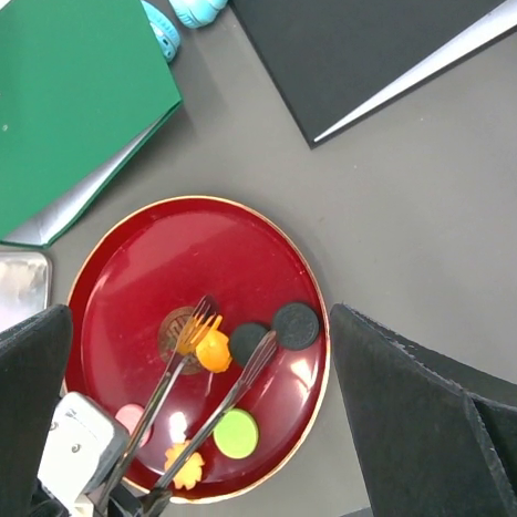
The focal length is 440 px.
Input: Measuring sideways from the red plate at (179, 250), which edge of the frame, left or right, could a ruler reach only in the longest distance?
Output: right
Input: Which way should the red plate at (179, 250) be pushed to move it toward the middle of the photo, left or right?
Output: right
